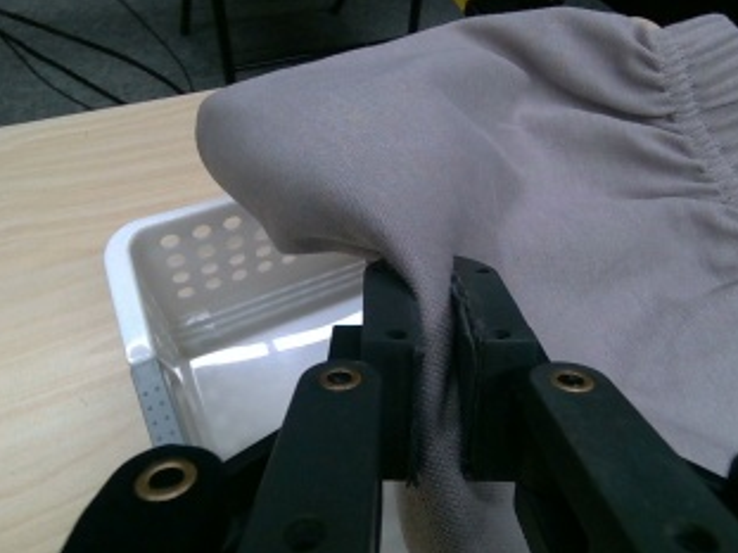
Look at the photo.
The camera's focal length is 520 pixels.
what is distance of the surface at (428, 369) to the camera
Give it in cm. I'd estimate 9.0 centimeters.
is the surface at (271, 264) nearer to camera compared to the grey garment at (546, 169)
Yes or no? no
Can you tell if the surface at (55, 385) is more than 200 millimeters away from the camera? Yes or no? yes
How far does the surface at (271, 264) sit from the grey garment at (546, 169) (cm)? roughly 16.7 centimeters
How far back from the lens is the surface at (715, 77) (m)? That's 0.169 meters.
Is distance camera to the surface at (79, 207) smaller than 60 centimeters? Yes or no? yes
